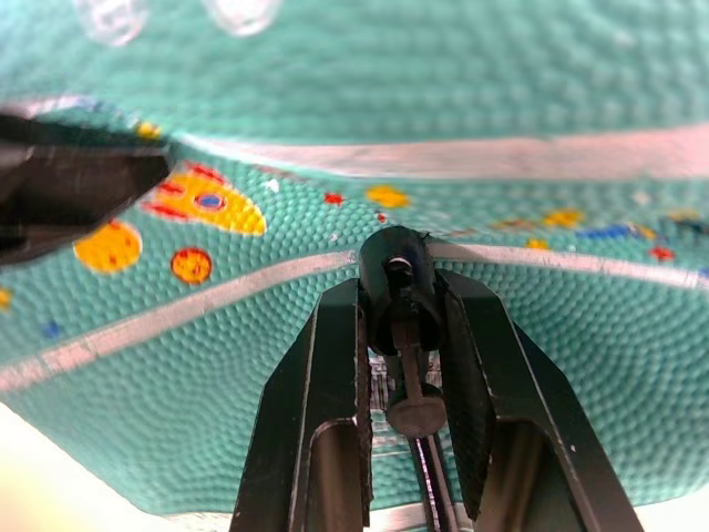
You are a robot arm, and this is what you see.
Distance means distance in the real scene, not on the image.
### Can you estimate how far the point at x=401, y=287 is from the point at x=572, y=247? Roughly is fine. Use a full sentence.
The Euclidean distance from the point at x=572, y=247 to the point at x=401, y=287 measures 39 millimeters.

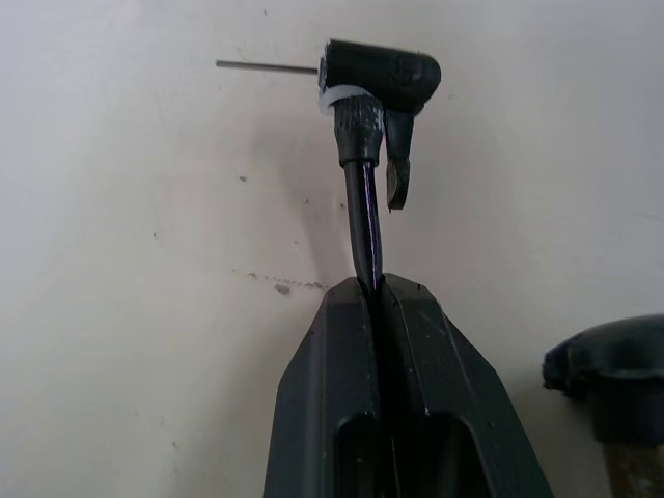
### Can you estimate how far the point at x=154, y=108 is from the point at x=258, y=137? Roughly is fine. Use a full sentence.
The Euclidean distance from the point at x=258, y=137 to the point at x=154, y=108 measures 38 millimeters.

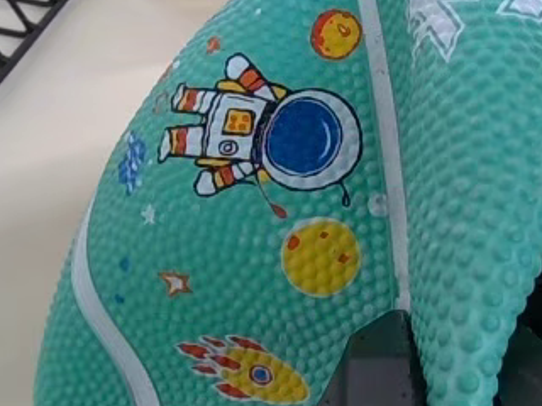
### Can you estimate how far the point at x=488, y=227 is from the ball located at x=334, y=200? Roughly is fine. Use a full sentence.
The Euclidean distance from the ball located at x=334, y=200 to the point at x=488, y=227 measures 43 millimeters.

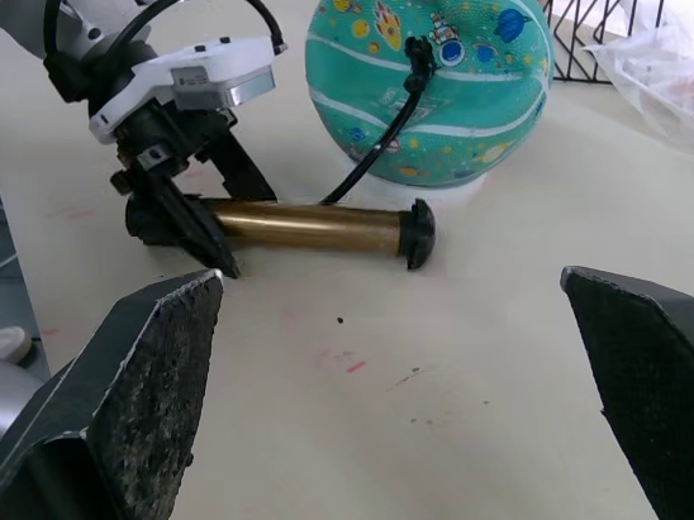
### Can you estimate how far the point at x=384, y=205 is from the point at x=398, y=239? Roughly is fine. Use a full sentence.
The Euclidean distance from the point at x=398, y=239 to the point at x=384, y=205 measures 63 millimeters.

